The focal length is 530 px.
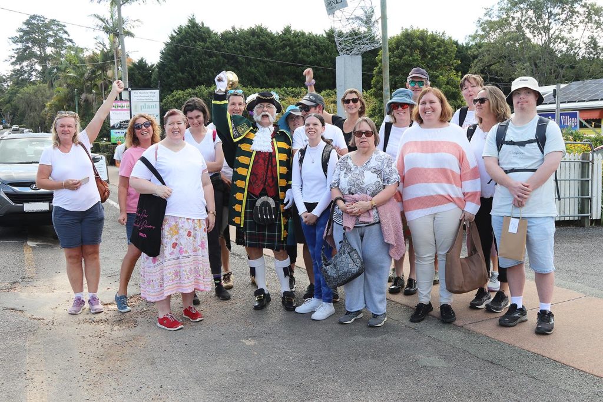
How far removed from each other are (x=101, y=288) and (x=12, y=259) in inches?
91.7

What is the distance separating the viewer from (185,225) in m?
4.75

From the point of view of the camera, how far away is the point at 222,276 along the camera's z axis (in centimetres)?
613

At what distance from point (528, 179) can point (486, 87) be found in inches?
43.3

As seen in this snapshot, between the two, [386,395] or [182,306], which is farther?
[182,306]

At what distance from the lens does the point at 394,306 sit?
5.29 metres

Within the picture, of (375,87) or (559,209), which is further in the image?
(375,87)

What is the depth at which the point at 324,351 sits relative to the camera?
13.8ft

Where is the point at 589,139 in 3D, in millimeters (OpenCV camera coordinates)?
(6851, -1470, 12695)

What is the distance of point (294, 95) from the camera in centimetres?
3134

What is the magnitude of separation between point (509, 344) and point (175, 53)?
37.3m

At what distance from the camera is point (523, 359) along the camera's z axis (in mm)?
3906

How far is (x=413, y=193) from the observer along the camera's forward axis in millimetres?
4742

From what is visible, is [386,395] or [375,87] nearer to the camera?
[386,395]

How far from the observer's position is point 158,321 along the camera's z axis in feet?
16.1

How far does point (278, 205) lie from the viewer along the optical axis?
17.1ft

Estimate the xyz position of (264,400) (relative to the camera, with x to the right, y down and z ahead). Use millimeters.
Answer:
(-240, 1279, 3422)

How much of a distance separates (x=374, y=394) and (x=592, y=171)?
735cm

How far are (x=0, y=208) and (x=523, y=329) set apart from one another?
8.12 meters

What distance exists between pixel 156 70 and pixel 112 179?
20.9 m

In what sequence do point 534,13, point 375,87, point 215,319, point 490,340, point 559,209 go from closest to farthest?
point 490,340, point 215,319, point 559,209, point 375,87, point 534,13

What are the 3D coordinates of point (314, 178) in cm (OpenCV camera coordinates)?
(12, -21, 493)

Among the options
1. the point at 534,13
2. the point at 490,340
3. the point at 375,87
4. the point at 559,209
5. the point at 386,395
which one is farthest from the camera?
the point at 534,13
